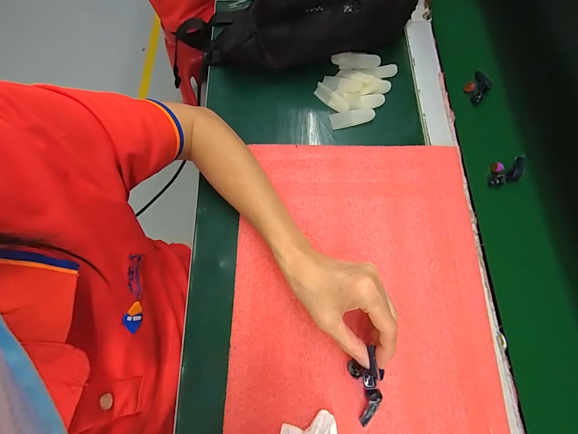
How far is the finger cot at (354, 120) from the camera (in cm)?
36.8
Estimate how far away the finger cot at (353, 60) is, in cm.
39.8
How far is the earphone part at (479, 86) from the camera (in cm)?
37.6
